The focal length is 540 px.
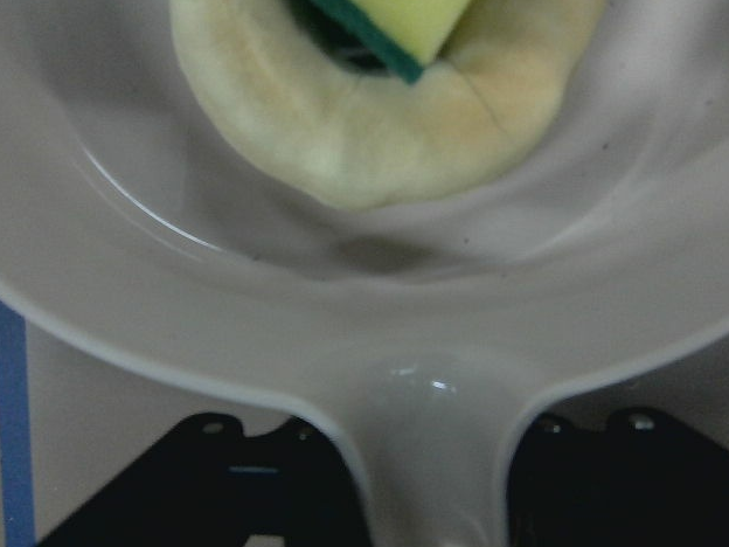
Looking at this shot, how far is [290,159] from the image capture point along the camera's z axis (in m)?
0.118

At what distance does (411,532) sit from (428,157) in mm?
76

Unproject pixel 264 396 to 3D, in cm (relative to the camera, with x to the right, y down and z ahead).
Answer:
(-2.3, 2.8, 12.3)

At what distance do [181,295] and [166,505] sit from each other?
6.4 cm

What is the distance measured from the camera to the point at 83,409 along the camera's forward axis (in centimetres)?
15.7

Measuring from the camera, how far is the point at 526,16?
0.392 ft

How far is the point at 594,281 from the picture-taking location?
0.144m

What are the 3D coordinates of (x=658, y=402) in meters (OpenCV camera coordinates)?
(0.086, 0.038, 0.156)

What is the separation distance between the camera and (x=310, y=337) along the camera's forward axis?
137mm

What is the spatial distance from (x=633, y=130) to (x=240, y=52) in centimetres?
10.7

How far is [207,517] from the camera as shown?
0.093m

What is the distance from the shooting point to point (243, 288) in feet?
0.482

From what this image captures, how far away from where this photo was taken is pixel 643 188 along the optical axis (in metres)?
0.149

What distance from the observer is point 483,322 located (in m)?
0.137

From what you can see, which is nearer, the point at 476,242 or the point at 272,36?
the point at 272,36

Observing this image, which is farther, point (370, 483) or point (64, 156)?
point (64, 156)

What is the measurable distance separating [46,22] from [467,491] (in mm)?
151

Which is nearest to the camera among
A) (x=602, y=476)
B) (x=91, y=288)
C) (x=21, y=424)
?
(x=602, y=476)

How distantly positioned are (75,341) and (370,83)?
8.7cm

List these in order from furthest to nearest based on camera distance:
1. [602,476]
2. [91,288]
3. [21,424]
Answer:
[21,424], [91,288], [602,476]

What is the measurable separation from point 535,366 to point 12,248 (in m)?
0.122

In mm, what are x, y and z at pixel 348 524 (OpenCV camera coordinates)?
(-2, 38, 81)

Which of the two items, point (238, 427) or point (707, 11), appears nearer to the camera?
point (238, 427)
